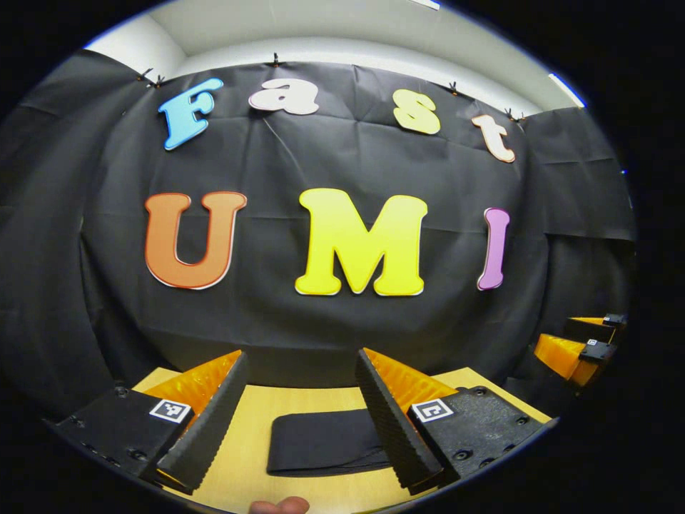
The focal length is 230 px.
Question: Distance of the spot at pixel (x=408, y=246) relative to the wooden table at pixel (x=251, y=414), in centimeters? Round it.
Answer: My estimate is 65 centimeters.

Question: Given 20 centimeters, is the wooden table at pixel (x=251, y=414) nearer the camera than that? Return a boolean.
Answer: False

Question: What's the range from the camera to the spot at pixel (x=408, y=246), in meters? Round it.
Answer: About 0.63 meters from the camera.

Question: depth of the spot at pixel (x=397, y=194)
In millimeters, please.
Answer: Maybe 628 millimeters.

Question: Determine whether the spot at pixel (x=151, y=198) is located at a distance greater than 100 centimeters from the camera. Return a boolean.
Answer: False

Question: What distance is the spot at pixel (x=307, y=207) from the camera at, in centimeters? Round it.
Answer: I'd estimate 57 centimeters.

